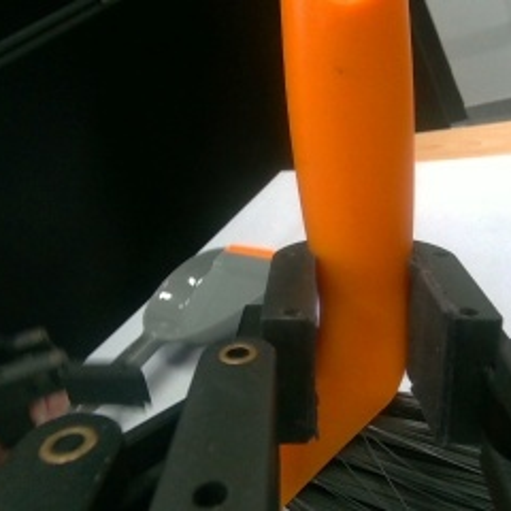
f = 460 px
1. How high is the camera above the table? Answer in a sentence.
The camera is at 22.5 cm.
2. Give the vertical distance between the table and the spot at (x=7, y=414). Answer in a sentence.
Its height is 13.4 cm.
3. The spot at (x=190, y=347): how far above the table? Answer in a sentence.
Its height is 0.0 cm.
